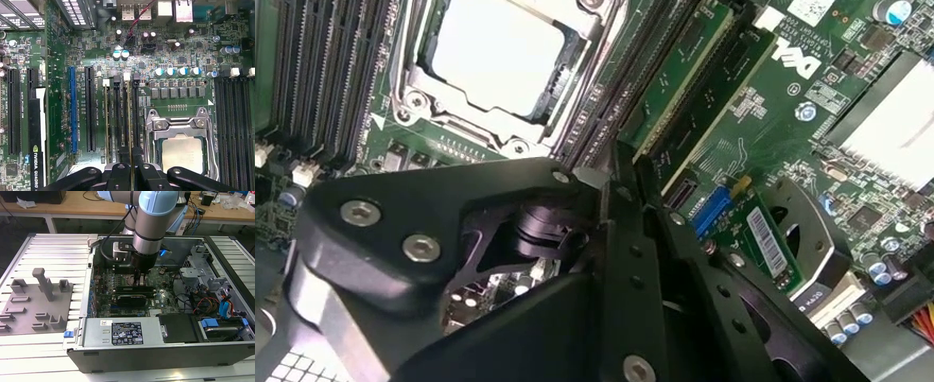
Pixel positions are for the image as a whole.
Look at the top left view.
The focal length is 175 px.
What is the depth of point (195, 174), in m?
0.11
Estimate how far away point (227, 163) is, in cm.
19.1
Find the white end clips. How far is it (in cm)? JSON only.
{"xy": [127, 76], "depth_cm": 17.6}
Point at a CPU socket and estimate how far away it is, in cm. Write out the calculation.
Position in the image: (178, 144)
Opposite edges: (144, 146), (213, 143)
Span in pixels = sqrt((213 - 144)^2 + (146 - 143)^2) = 69 px
Physical span: about 7.6 cm
Distance = focal length * physical span / span in pixels = 175 * 7.6 / 69 = 19.3 cm
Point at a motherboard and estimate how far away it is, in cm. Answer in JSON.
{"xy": [164, 55], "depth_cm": 19.7}
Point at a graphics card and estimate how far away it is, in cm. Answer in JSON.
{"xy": [36, 147], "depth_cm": 12.0}
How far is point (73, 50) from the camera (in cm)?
19.4
